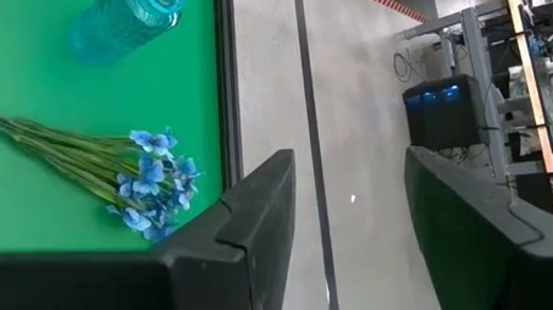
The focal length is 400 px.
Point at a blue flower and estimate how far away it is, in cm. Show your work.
Pixel: (155, 143)
Opposite edges: (131, 134), (175, 144)
Size in pixels = √((175 - 131)² + (144 - 134)²) = 45 px
Real size ≈ 4.0 cm
Distance from the camera = focal length · real size / size in pixels = 400 · 4.0 / 45 = 35.6 cm
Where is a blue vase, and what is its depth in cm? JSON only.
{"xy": [136, 12], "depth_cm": 31.3}
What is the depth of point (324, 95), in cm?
214.8
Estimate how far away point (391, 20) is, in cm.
302.7
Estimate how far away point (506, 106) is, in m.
2.766
